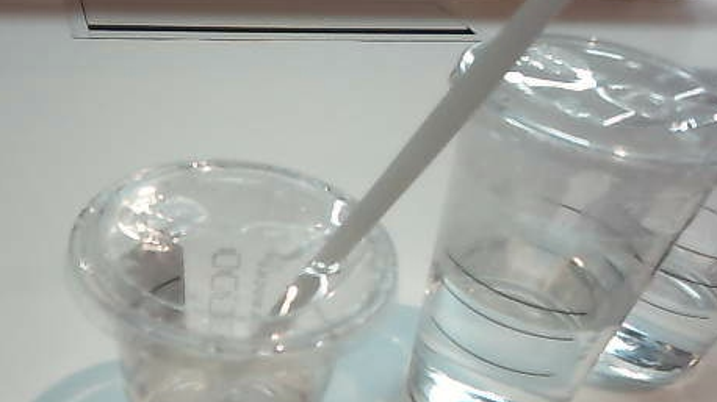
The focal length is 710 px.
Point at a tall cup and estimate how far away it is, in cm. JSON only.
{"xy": [589, 158], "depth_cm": 19.9}
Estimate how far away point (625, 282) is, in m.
0.233
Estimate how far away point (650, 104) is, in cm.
22.5
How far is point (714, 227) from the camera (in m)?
0.283
